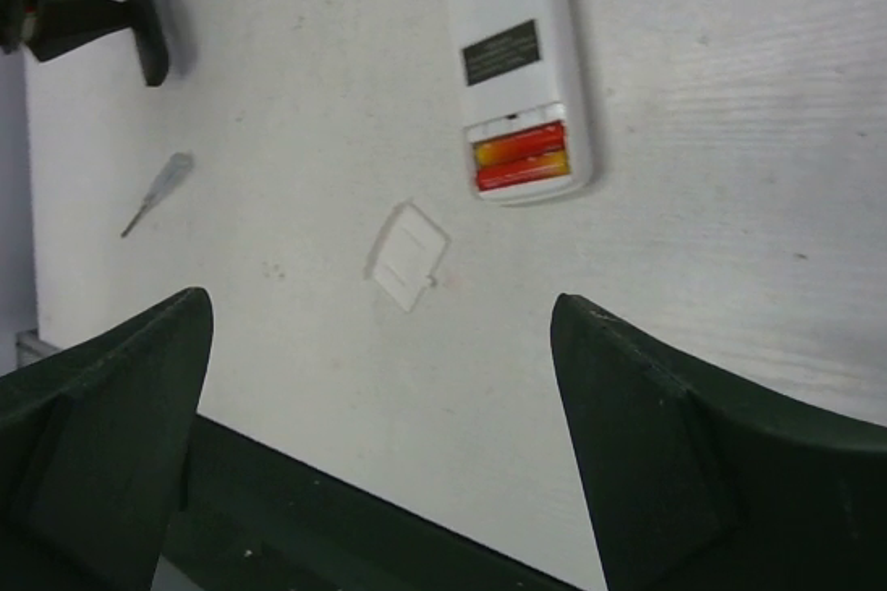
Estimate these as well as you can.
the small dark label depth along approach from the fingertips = 13.3 cm
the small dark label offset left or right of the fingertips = 5.1 cm right
